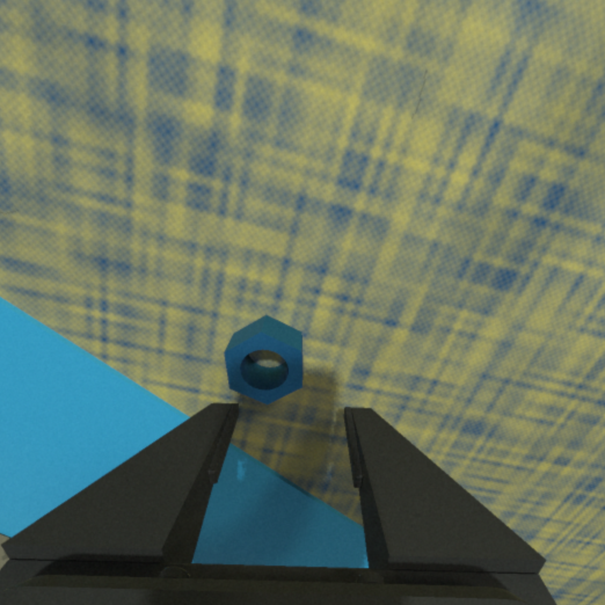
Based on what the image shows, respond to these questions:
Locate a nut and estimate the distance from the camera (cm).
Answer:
(261, 376), 10.7 cm

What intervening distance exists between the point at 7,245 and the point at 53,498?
0.408 feet

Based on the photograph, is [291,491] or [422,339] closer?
[422,339]

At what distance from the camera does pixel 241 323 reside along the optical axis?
106 mm

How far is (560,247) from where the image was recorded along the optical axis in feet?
0.305

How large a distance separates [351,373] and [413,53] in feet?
0.337

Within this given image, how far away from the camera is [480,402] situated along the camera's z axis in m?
0.118

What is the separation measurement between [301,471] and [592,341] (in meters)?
0.133

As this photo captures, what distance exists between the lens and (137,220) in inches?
3.63

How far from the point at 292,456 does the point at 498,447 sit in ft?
0.311

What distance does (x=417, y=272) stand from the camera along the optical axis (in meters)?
0.097

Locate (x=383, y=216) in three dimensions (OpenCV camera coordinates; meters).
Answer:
(0.026, -0.028, 0.090)

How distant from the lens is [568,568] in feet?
0.539

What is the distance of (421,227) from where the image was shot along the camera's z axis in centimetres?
9.1

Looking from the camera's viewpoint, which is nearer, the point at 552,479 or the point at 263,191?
the point at 263,191

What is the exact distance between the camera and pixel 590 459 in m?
0.130

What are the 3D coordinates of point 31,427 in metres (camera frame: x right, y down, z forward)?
(-0.114, 0.053, 0.123)

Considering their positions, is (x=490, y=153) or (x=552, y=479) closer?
(x=490, y=153)
